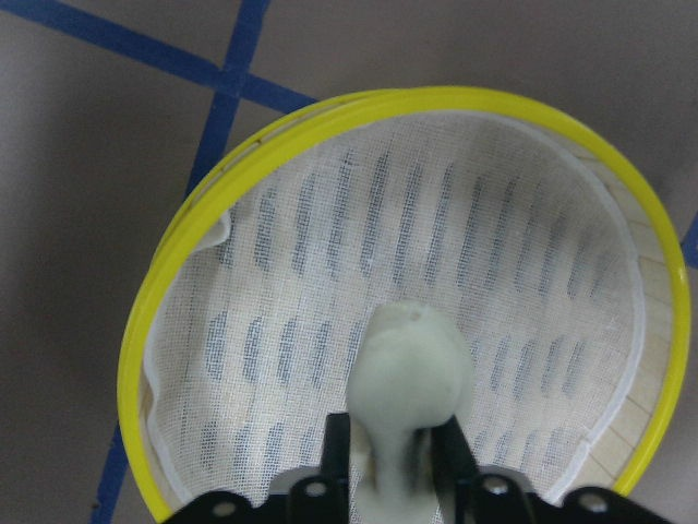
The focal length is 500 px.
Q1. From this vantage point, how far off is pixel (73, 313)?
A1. 217 mm

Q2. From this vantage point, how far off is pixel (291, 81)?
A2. 208 mm

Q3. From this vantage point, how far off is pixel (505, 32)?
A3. 219 mm

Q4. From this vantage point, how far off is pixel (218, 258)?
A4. 191 mm

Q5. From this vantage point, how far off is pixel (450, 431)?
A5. 144 mm

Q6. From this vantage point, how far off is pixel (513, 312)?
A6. 229 mm

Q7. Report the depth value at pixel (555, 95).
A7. 231 mm

